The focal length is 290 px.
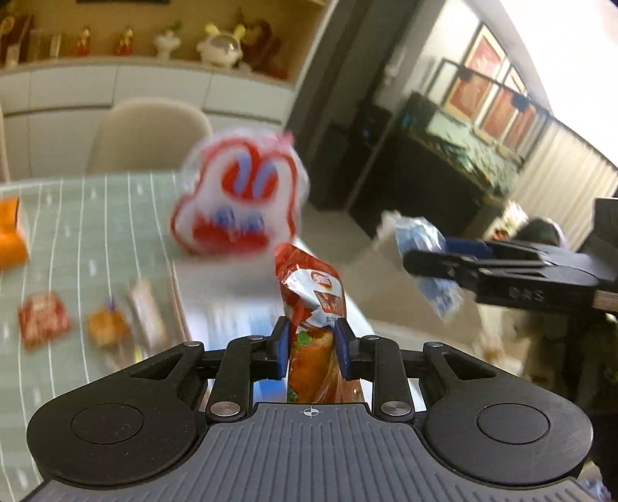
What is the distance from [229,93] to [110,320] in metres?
1.168

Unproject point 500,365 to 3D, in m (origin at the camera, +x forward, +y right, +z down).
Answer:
(0.469, 0.394, 0.229)

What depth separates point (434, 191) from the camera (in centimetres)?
188.1

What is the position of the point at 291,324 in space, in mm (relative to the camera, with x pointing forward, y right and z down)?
(129, -8, 32)

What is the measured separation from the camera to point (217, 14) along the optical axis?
38.91 inches

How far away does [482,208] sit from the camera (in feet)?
5.293

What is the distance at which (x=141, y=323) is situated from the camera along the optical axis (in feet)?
1.022

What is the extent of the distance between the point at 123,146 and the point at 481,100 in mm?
2842

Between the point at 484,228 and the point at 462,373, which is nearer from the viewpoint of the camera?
the point at 462,373

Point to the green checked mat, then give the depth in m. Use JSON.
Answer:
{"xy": [97, 232], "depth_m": 0.396}

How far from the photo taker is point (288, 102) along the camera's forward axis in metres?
1.292

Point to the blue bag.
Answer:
(421, 239)

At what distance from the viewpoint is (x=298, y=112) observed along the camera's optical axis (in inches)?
113.56

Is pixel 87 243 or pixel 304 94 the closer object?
pixel 87 243

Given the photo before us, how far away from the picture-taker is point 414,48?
1.729 metres

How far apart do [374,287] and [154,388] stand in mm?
673

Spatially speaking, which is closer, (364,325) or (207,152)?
(207,152)

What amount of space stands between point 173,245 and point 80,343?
0.234m

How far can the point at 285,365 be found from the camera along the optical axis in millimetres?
100
